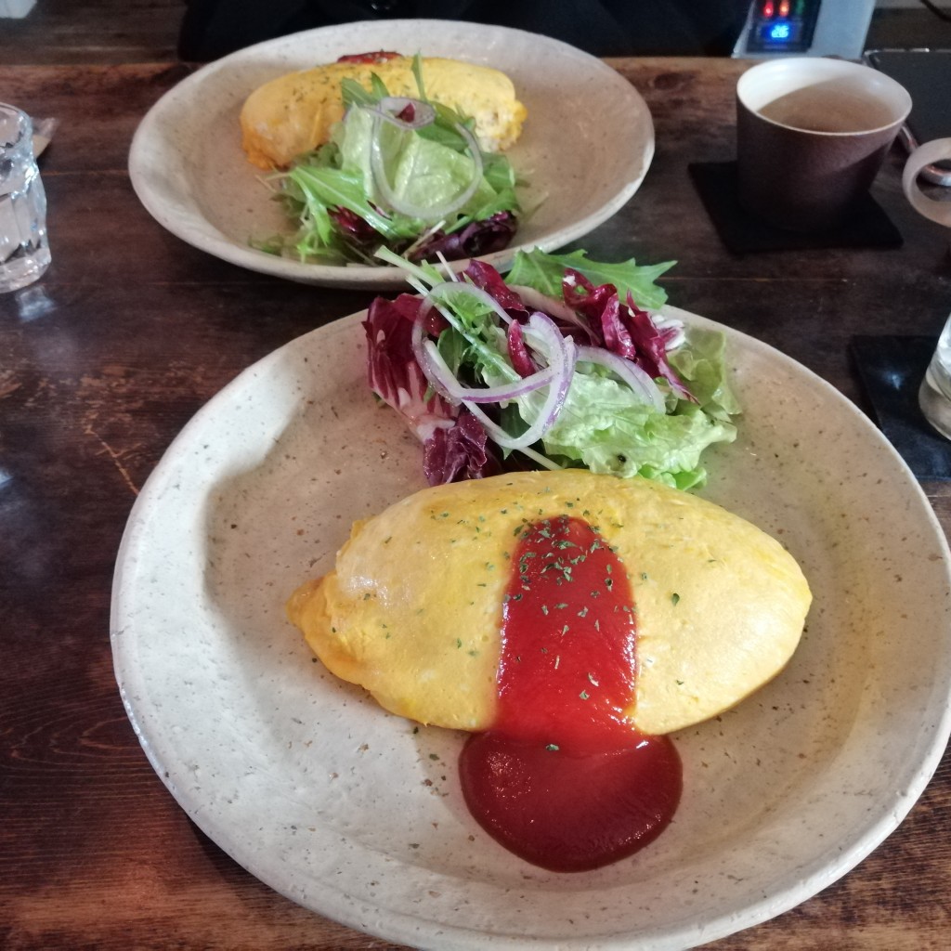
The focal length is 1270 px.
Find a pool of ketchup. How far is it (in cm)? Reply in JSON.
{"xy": [567, 712], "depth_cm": 40.1}
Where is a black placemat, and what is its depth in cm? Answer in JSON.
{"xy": [775, 238], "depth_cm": 59.1}
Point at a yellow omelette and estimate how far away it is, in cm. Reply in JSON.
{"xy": [462, 580], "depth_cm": 41.9}
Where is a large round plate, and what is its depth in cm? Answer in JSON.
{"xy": [548, 153], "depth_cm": 64.2}
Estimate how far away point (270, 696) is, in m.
0.422
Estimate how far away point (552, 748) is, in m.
0.404
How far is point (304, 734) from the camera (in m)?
0.414
